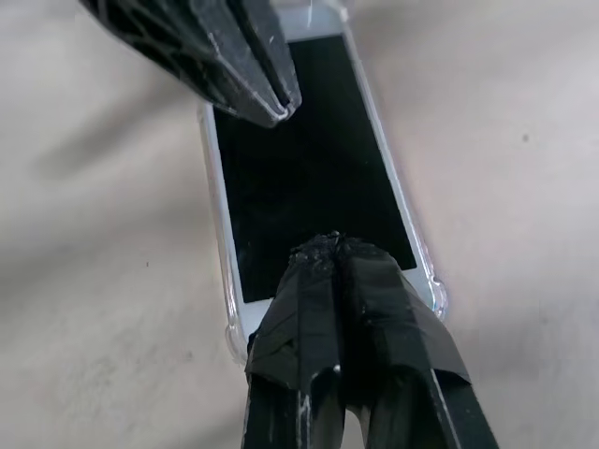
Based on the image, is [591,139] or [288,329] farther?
[591,139]

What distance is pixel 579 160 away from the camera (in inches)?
4.93

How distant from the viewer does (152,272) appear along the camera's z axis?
114 millimetres

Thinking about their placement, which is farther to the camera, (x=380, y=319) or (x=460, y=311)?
(x=460, y=311)

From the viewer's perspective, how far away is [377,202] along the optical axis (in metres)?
0.116

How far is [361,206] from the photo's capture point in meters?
0.115

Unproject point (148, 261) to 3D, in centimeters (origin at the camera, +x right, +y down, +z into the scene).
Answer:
(-4.6, 1.2, 11.5)

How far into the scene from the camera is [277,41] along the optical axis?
86 millimetres

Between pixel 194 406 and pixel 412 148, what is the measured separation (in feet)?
0.342

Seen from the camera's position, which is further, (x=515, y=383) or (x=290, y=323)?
(x=515, y=383)

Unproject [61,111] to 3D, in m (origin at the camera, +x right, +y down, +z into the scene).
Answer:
(-0.085, -0.041, 0.133)

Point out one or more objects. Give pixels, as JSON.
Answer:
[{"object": "white smartphone", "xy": [304, 168]}, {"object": "clear plastic phone case", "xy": [432, 282]}]

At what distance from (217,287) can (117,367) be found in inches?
1.41

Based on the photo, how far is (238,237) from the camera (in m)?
0.110

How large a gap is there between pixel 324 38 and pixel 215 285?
0.316 ft

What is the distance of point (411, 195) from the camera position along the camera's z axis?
118mm

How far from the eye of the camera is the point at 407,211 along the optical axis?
11.6 cm

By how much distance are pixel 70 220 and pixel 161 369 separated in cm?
5.7
